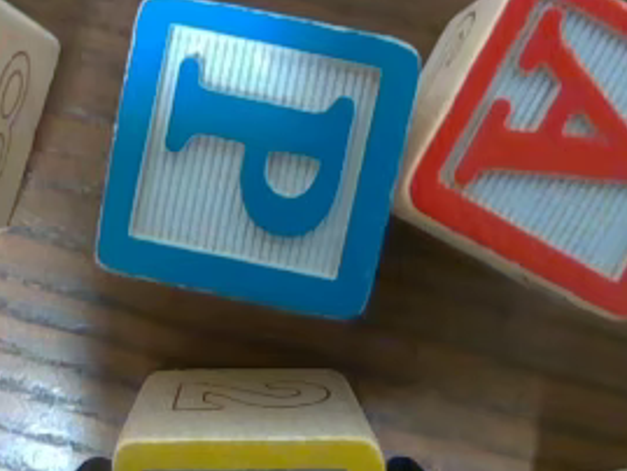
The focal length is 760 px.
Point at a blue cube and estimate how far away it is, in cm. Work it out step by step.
Position in the image: (264, 115)
Endpoints: (227, 294), (284, 16)
Apparent span = √((284 − 227)² + (294 − 16)²) = 284 px
True span ≈ 3.0 cm
Depth = focal length × true span ÷ apparent span = 760 × 3.0 ÷ 284 = 8.0 cm
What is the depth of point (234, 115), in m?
0.079
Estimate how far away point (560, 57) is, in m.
0.079
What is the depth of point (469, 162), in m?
0.079
